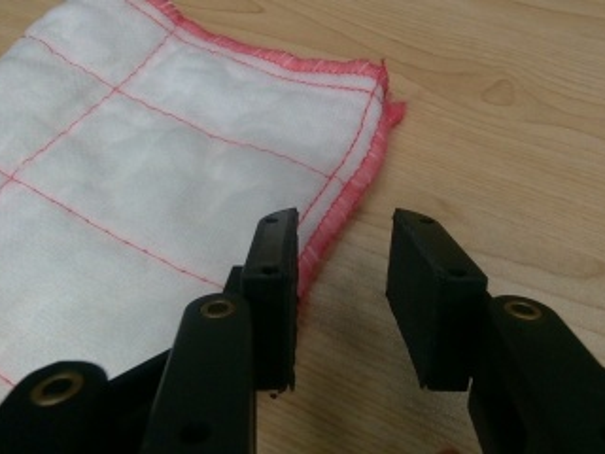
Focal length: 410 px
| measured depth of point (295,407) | 0.110 m |
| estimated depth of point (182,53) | 0.156 m |
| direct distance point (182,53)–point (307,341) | 0.115 m |
